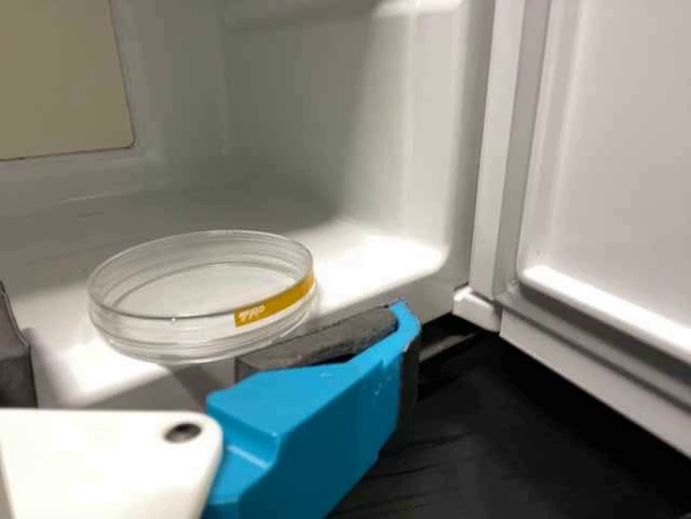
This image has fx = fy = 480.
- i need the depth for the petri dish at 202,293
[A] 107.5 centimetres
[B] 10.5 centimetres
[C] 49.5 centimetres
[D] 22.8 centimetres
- D
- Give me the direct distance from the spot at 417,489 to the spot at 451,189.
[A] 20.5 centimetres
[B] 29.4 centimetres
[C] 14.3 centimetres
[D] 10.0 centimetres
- C
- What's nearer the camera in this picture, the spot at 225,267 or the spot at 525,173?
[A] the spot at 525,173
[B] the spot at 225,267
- A
